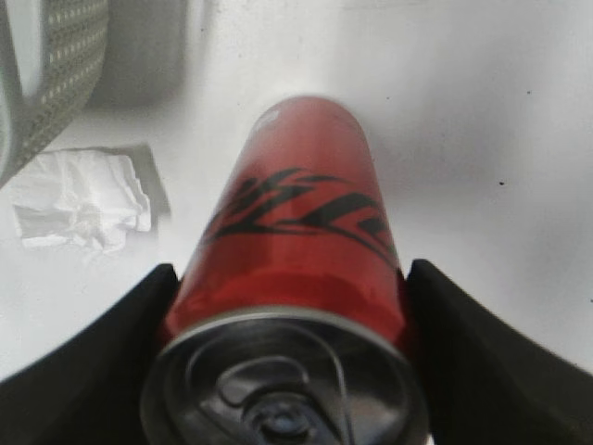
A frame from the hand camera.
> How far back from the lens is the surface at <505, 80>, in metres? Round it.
0.19 metres
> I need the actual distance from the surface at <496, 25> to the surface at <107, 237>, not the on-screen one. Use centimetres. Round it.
19 centimetres
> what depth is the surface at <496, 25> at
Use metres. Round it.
0.18 metres
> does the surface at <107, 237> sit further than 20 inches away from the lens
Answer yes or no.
no
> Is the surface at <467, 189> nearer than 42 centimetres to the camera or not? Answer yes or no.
yes
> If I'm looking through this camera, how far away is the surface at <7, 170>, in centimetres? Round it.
13 centimetres
